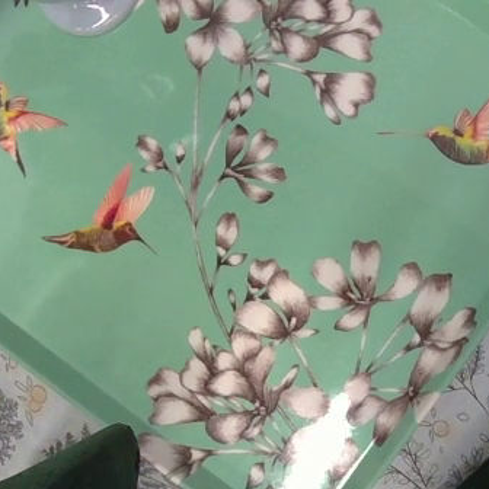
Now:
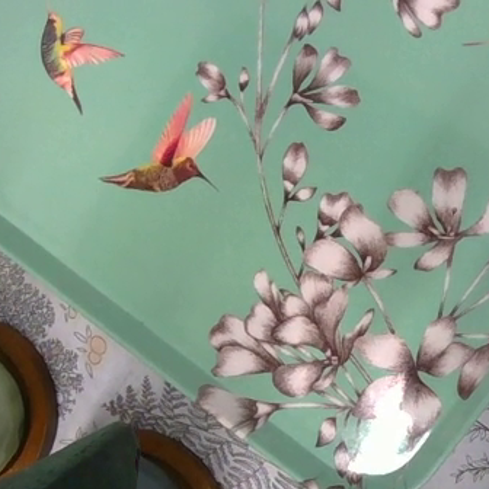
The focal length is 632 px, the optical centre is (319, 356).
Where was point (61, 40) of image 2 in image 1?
[6, 106]
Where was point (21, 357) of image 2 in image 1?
out of view
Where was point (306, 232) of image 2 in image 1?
[237, 293]
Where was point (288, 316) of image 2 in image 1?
[220, 370]
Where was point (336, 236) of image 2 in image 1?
[265, 298]
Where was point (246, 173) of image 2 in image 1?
[182, 239]
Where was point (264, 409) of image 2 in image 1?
[197, 455]
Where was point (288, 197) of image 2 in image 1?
[221, 261]
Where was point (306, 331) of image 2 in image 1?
[236, 383]
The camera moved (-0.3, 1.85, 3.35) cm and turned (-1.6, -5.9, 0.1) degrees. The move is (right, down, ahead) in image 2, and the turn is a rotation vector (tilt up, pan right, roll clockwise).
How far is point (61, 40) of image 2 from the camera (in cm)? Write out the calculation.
In image 1: (6, 106)
Lens distortion: small
Corrected for the turn = (6, 106) rotated by (1.6, 5.9, -0.1) degrees = (80, 97)
Shift in y = 97 - 40 = 57 px
Pixels from centre = 97 - 356 = -259 px
Depth = (focal length * move down - pixels from centre * move ahead) / shift = (632 * 1.85 - (-259) * 3.35) / 57 = (1169.2 - (-867.65)) / 57 = 2036.85 / 57 = 35.7 cm
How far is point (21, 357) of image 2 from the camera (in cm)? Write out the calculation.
In image 1: out of view, so can't triangulate
Depth by eye: about 36.5 cm
